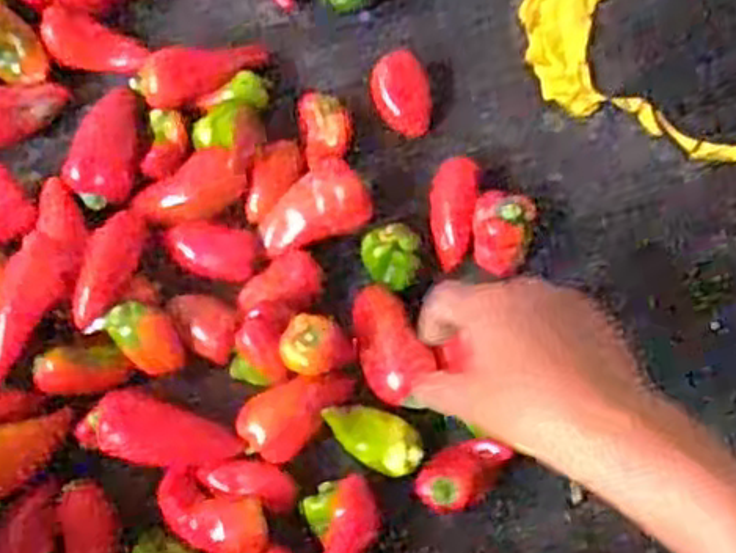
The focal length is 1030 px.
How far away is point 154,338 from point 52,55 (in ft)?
0.66

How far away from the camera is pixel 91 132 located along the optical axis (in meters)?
0.62

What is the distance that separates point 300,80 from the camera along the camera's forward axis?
661 millimetres

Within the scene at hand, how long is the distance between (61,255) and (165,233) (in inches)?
2.60

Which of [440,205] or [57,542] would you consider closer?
[57,542]

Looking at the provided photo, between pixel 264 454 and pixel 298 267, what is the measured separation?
11.2 cm

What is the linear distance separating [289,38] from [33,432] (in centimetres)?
29.3

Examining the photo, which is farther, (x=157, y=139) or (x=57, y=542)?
(x=157, y=139)

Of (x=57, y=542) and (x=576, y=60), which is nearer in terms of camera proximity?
(x=57, y=542)

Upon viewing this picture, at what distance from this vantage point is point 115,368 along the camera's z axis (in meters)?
0.58

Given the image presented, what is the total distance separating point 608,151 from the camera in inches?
26.59

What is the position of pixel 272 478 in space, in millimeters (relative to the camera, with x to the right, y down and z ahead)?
(-53, 111, 557)

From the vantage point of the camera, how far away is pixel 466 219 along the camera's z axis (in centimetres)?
62.9

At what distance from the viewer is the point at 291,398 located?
1.845 feet

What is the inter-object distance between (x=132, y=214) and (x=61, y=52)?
4.75 inches

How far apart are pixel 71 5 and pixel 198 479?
1.013 ft

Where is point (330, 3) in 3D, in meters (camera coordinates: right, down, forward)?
(-0.025, -0.171, 0.670)

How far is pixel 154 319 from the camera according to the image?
1.885 ft

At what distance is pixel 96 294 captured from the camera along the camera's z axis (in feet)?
1.90

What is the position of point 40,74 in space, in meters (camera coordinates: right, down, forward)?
(-0.203, -0.124, 0.644)

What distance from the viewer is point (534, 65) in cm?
68.7
